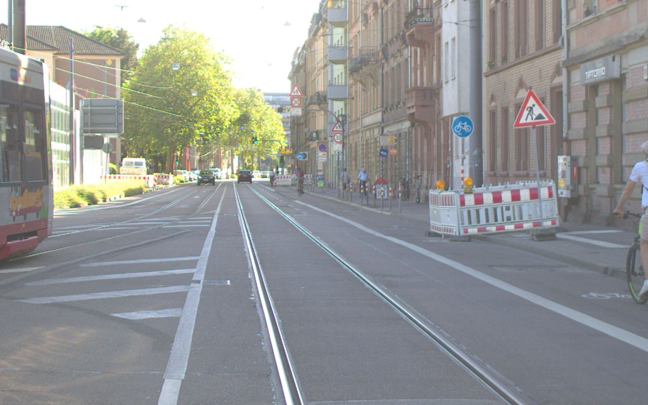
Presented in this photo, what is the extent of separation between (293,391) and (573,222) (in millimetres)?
22426

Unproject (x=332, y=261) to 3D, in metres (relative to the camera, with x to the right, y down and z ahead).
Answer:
(0.14, 0.94, 23.81)

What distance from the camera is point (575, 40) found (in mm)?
37232

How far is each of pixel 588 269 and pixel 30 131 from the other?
886 cm

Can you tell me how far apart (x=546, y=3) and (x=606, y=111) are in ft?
22.1

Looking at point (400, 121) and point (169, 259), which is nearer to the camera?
point (169, 259)

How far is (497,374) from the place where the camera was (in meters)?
10.9

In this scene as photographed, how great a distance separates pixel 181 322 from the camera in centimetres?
1427

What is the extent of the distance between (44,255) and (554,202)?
12.1 metres

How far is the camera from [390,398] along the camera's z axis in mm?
9762

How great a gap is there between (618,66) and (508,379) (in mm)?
23111

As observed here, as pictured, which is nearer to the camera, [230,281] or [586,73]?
[230,281]

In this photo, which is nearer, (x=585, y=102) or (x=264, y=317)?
(x=264, y=317)

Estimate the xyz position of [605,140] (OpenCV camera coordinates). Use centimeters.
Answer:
(678, -147, 3558)

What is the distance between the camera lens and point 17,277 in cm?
1884

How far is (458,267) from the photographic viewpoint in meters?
22.7

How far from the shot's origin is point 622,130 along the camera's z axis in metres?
33.3

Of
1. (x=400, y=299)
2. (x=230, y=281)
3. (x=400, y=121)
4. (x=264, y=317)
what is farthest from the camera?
(x=400, y=121)

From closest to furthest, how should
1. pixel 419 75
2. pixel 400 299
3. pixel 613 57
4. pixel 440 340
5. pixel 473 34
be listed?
pixel 440 340, pixel 400 299, pixel 613 57, pixel 473 34, pixel 419 75

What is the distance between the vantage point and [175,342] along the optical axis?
1268cm

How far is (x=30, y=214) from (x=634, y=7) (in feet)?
50.9

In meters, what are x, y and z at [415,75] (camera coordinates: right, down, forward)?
(4.55, -6.34, 73.86)

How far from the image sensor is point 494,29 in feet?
163
